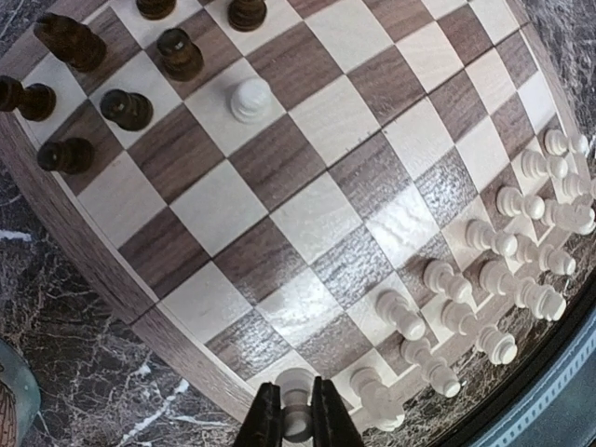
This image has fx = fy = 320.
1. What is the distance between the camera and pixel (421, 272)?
The camera depth at pixel (421, 272) is 14.9 cm.
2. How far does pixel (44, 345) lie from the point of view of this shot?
As far as I can tell, pixel (44, 345) is 15.0 cm from the camera.
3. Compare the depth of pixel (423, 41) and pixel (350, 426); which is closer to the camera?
In this photo, of pixel (423, 41) and pixel (350, 426), the one closer to the camera is pixel (350, 426).
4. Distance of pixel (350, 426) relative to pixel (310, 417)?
The real-world distance between pixel (310, 417) and pixel (350, 426) is approximately 1.2 cm.
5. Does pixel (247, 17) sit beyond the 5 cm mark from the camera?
Yes
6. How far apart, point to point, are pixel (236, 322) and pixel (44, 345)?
From pixel (236, 322) to pixel (44, 345) it is 13.5 cm.
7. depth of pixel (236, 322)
Relative to the camera, pixel (236, 322) sits at a depth of 13.8 cm.
